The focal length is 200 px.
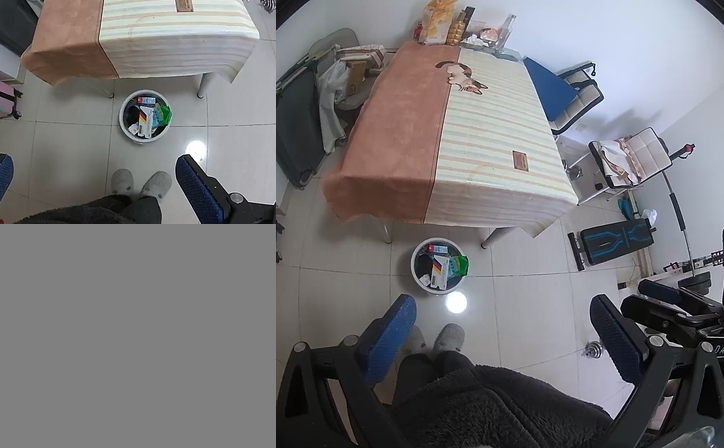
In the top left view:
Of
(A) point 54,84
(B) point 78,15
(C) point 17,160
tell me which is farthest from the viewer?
(C) point 17,160

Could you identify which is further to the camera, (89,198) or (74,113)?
(74,113)

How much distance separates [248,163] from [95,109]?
0.977 meters

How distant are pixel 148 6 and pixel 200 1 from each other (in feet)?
0.491

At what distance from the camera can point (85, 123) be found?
3.831 feet

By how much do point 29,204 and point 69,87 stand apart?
880mm

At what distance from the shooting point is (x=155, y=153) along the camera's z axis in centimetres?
106.6

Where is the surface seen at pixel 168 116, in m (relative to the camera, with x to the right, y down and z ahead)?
(0.126, 0.019, 0.818)

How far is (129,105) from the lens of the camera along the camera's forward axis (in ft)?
3.003

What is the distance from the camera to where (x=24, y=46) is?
3.854 ft

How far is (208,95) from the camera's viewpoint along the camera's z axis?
42.69 inches

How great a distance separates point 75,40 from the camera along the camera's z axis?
502mm

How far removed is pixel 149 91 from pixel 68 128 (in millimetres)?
599

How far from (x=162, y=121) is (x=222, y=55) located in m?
0.396

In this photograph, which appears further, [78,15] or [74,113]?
[74,113]

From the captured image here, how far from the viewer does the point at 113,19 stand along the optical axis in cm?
49.5

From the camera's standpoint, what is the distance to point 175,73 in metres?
0.678

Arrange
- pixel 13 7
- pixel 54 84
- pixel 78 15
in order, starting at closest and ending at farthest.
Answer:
1. pixel 78 15
2. pixel 54 84
3. pixel 13 7

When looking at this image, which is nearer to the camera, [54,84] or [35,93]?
[54,84]

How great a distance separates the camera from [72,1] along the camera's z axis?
0.545 metres

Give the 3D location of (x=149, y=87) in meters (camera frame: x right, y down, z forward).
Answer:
(0.072, -0.144, 1.152)

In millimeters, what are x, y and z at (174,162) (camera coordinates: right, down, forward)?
(209, 272, 1039)

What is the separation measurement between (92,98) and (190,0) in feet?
2.895
